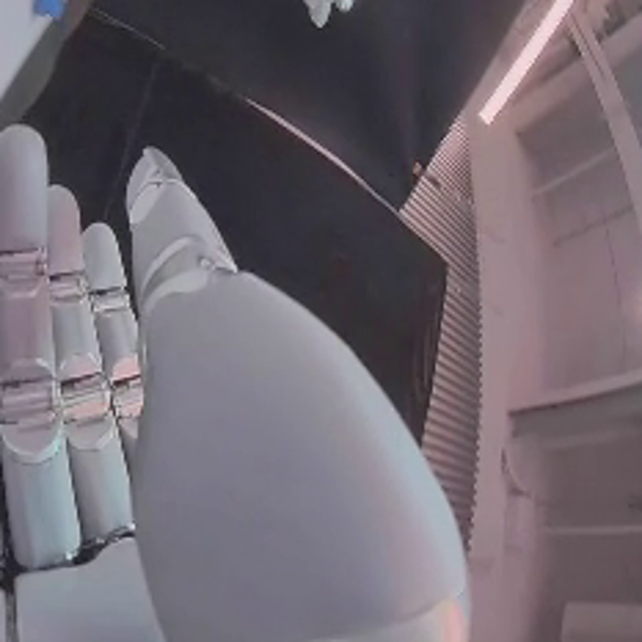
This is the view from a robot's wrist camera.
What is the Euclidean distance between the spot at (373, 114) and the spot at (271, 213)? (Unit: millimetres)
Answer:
I'd say 415 mm.
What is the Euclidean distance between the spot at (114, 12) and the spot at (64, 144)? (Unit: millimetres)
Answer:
I'd say 335 mm.
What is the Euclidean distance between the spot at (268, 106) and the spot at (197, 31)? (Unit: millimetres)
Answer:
I'd say 260 mm.
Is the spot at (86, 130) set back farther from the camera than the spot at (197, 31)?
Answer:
nope
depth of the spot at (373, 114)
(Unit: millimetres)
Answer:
1061 mm from the camera.
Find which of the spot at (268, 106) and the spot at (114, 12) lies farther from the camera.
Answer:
Probably the spot at (268, 106).
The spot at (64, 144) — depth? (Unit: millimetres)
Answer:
That's 616 mm.
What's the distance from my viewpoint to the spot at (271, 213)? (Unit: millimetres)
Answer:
About 937 mm from the camera.
